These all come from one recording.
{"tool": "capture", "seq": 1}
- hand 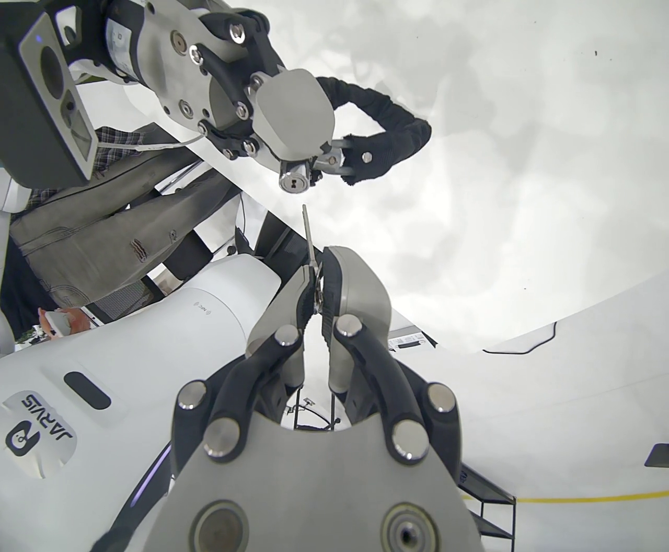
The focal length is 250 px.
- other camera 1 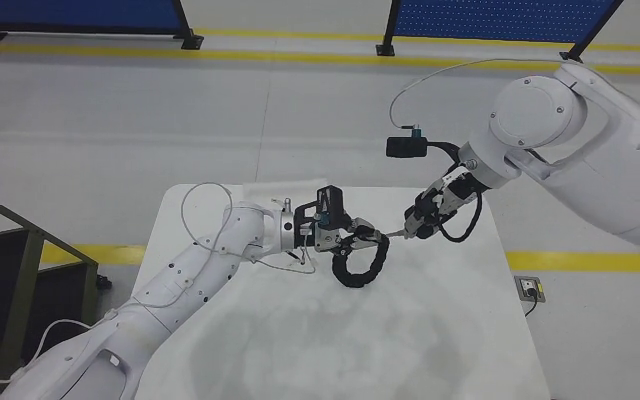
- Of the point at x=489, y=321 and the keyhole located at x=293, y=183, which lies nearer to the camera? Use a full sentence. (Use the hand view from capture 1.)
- Looking at the point at x=489, y=321 and the keyhole located at x=293, y=183, what sits nearer the lens is the keyhole located at x=293, y=183.
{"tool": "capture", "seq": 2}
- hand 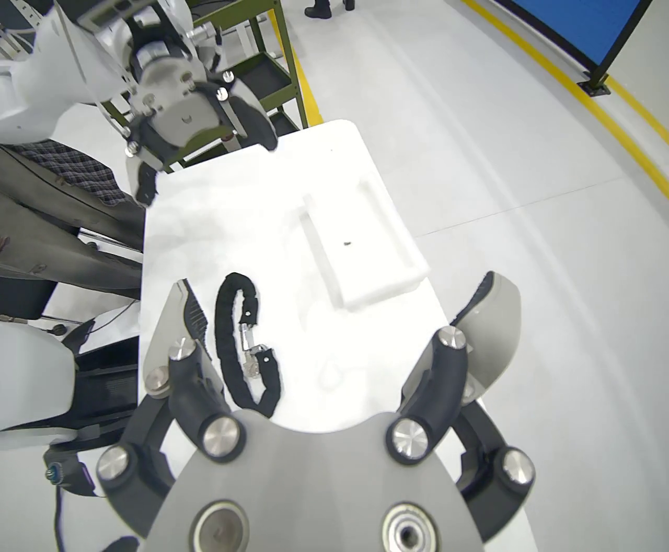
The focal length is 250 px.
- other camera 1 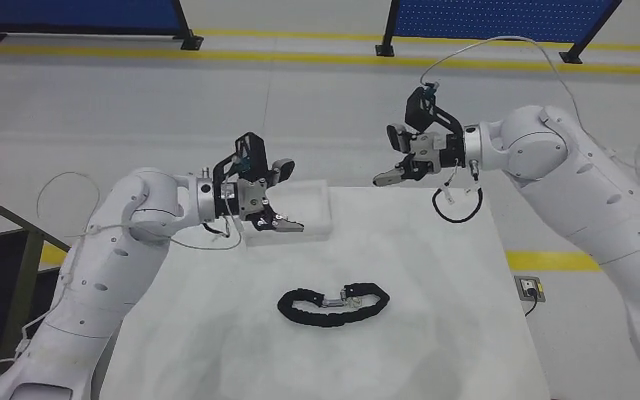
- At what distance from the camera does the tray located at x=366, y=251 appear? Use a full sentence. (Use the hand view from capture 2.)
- The tray located at x=366, y=251 sits 493 millimeters from the camera.
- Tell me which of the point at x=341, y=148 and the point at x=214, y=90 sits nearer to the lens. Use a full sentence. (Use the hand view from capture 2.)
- Measured from the camera, the closer of the point at x=341, y=148 and the point at x=214, y=90 is the point at x=214, y=90.
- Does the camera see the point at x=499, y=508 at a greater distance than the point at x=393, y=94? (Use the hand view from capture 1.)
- Yes.
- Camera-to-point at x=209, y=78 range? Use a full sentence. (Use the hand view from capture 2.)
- The range from the camera to the point at x=209, y=78 is 212 millimeters.
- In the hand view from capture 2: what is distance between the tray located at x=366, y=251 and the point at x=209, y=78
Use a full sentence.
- A string stretched from the tray located at x=366, y=251 to the point at x=209, y=78 would measure 361 millimeters.
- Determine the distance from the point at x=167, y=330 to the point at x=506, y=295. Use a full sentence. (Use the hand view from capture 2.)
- A string stretched from the point at x=167, y=330 to the point at x=506, y=295 would measure 127 millimeters.
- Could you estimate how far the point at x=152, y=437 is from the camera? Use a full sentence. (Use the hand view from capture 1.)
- The camera sees the point at x=152, y=437 at a depth of 319 millimeters.
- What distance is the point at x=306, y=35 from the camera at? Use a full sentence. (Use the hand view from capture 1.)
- The camera is separated from the point at x=306, y=35 by 331 millimeters.
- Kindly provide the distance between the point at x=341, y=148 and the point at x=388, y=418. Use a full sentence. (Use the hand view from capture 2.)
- distance from the point at x=341, y=148 to the point at x=388, y=418 is roughly 651 millimeters
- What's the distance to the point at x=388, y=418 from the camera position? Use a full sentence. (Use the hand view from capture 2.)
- Judging by eye, the point at x=388, y=418 is 62 millimeters from the camera.
